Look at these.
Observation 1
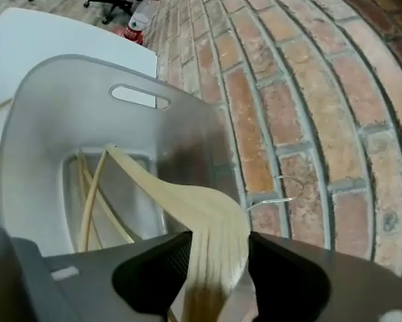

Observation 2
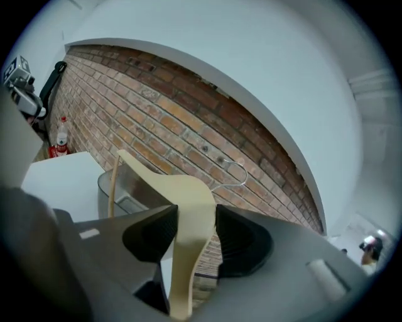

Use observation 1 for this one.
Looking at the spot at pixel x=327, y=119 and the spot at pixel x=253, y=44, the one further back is the spot at pixel x=253, y=44.
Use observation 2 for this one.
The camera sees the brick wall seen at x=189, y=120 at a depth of 15 inches.
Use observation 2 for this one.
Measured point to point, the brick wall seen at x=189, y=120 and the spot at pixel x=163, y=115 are 5 inches apart.
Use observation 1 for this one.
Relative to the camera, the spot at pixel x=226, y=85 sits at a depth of 10 inches.
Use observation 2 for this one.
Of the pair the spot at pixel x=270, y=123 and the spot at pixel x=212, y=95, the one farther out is the spot at pixel x=212, y=95.
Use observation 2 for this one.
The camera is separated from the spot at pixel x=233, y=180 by 17 inches.
